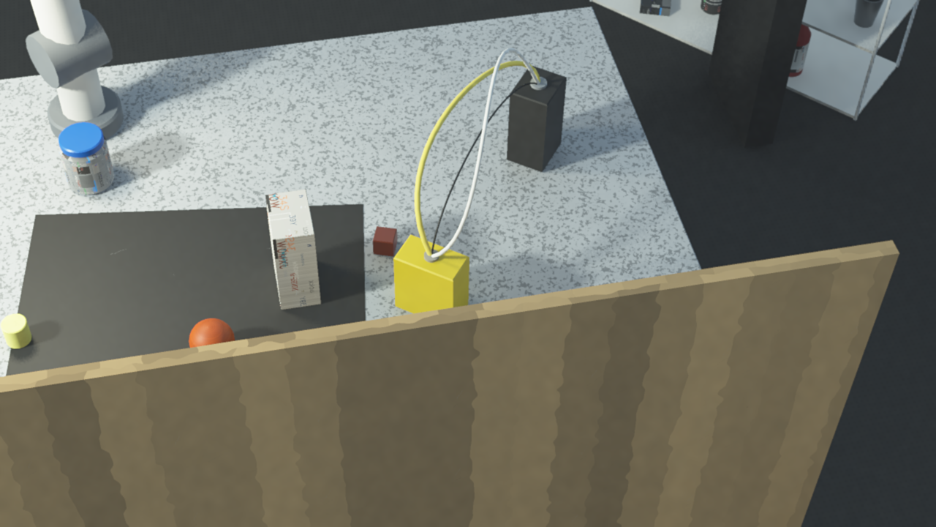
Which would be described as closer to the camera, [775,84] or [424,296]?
[424,296]

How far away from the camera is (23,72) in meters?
3.84

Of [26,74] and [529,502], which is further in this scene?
[26,74]

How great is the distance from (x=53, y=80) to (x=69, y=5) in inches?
5.37

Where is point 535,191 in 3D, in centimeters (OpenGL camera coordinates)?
(11.2, 12.0, -241.6)

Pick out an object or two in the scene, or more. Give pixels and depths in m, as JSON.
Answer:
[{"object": "jar", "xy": [85, 158], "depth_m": 2.331}, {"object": "box", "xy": [293, 249], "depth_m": 2.142}]

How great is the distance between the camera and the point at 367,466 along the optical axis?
5.645 ft

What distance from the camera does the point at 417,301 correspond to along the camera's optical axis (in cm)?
220.9

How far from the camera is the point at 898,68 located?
153.65 inches

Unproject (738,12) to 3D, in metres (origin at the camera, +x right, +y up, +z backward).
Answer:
(0.668, 0.617, -3.585)

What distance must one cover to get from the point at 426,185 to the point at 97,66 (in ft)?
1.89

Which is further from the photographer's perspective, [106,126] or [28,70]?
[28,70]

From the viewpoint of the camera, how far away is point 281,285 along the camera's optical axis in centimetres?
219.6

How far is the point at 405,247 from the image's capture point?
2.18 m

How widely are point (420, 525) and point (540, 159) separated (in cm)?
78.7

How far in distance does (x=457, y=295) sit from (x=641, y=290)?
2.069 ft

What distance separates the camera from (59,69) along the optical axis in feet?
7.66

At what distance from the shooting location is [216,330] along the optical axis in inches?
83.79
